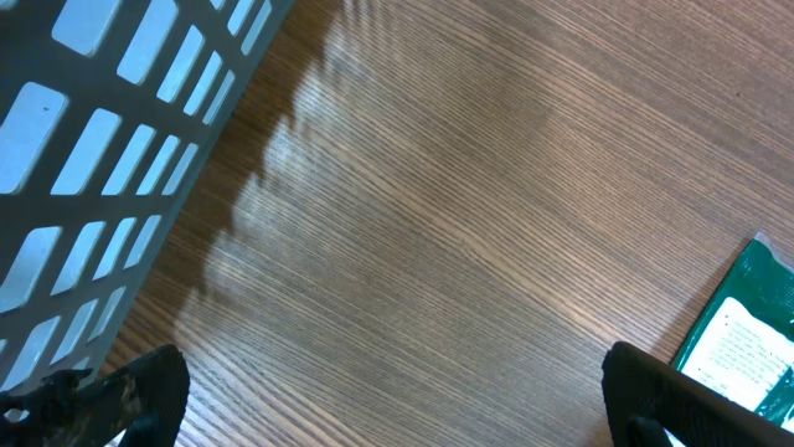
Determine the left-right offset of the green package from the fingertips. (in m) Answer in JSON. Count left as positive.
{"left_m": -0.210}
